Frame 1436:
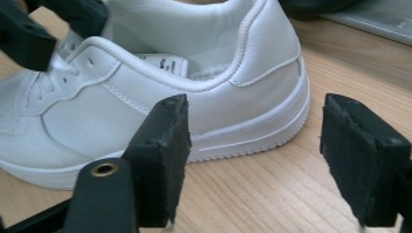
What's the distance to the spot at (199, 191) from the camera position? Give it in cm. The spot at (199, 191) sits 21 cm from the camera.
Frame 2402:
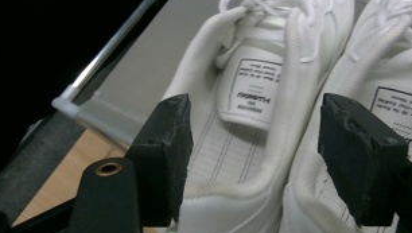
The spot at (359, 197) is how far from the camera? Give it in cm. Relative to the camera, the spot at (359, 197) sits at a depth of 7 cm.
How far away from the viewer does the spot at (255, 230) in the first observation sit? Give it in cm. The spot at (255, 230) in the first observation is at a depth of 18 cm.
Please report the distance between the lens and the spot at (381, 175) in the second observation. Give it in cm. The spot at (381, 175) in the second observation appears at a camera distance of 7 cm.
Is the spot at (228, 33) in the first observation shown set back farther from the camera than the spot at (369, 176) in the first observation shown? Yes
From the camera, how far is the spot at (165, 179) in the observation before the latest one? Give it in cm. The camera sees the spot at (165, 179) in the observation before the latest one at a depth of 7 cm.
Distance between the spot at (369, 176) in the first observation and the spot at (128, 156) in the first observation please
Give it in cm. The vector from the spot at (369, 176) in the first observation to the spot at (128, 156) in the first observation has a length of 6 cm.
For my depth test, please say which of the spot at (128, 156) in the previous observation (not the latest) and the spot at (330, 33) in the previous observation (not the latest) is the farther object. Between the spot at (128, 156) in the previous observation (not the latest) and the spot at (330, 33) in the previous observation (not the latest), the more distant from the lens is the spot at (330, 33) in the previous observation (not the latest).
